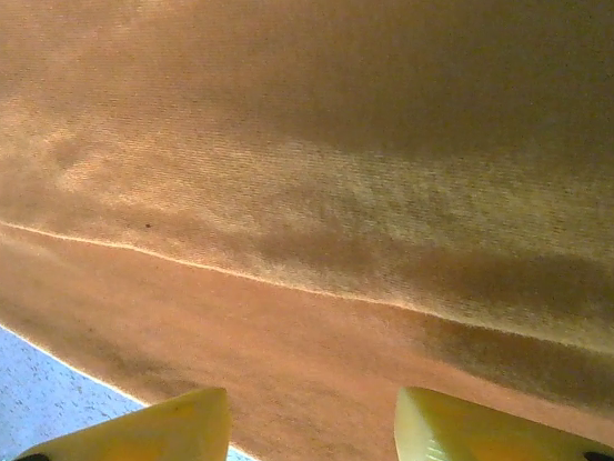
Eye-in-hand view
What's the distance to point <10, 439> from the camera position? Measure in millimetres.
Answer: 313 millimetres from the camera.
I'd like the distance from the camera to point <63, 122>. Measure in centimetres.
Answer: The depth is 12.5 centimetres.
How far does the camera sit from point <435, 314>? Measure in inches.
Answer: 3.7 inches.
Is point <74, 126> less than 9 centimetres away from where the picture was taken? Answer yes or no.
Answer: no
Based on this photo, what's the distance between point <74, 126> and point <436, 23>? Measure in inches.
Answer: Roughly 4.0 inches.
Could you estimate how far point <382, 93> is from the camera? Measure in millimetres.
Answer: Roughly 82 millimetres from the viewpoint.
